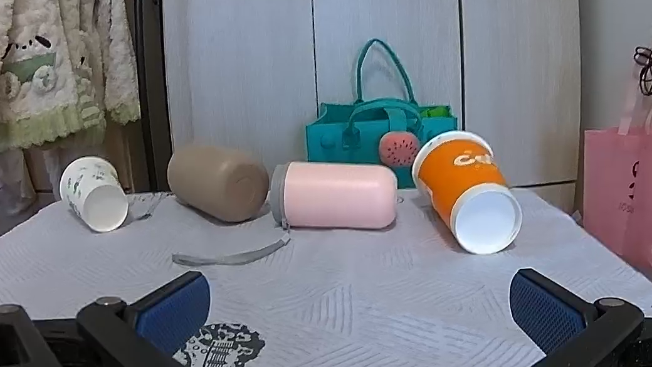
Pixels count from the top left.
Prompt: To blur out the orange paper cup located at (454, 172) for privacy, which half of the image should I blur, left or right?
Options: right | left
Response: right

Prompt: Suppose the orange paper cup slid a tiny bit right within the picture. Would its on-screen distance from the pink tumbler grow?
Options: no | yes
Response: yes

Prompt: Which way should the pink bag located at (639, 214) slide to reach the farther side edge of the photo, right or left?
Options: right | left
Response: left

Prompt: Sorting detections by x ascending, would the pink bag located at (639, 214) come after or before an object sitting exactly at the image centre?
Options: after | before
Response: after

